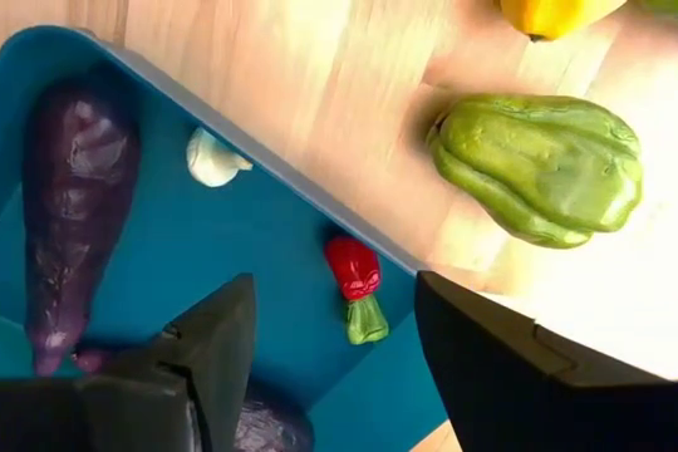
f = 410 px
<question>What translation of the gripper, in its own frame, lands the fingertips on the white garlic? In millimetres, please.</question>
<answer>left: 47 mm, up: 18 mm, forward: 97 mm</answer>
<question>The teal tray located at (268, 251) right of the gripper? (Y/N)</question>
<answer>N</answer>
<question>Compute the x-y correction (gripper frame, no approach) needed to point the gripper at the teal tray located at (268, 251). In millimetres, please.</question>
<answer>left: 25 mm, down: 43 mm</answer>
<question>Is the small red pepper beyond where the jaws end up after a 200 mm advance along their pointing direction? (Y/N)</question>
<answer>N</answer>
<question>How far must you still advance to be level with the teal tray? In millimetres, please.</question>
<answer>126 mm</answer>
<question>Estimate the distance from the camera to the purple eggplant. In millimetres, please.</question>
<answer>168 mm</answer>
